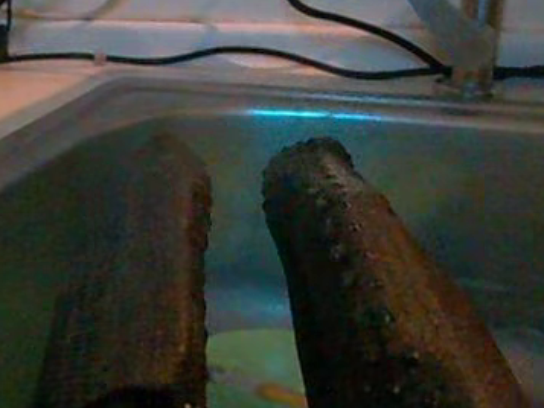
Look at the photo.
Input: What distance is the spot at column 20, row 81 from the camera at, in cm? A rough figure will do.
Output: Approx. 46 cm.
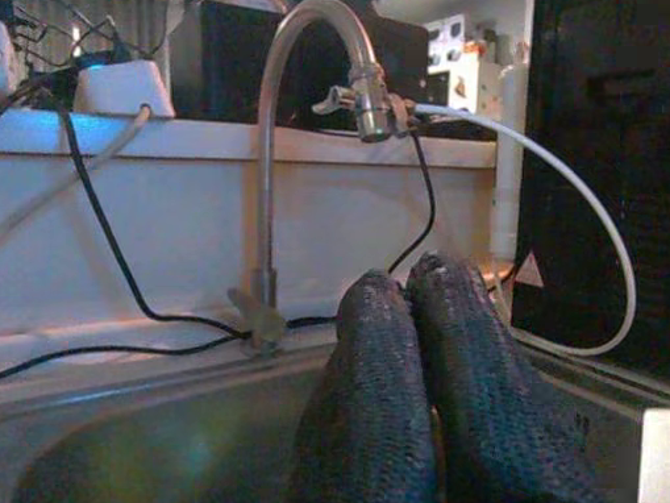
Input: What distance is the spot at column 306, row 436 from the camera at, in cm? A rough figure will do.
Output: Approx. 6 cm.
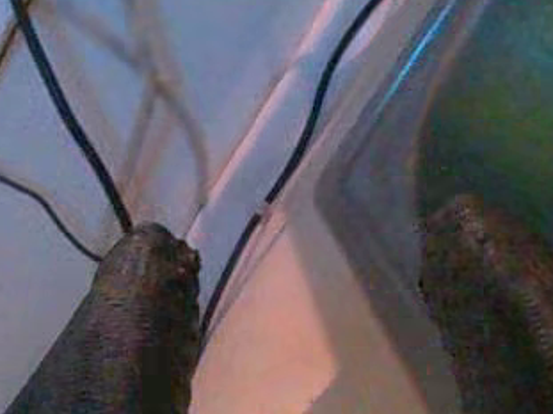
Input: What distance is the spot at column 344, row 175 from the camera at, in cm? A rough figure will do.
Output: Approx. 40 cm.
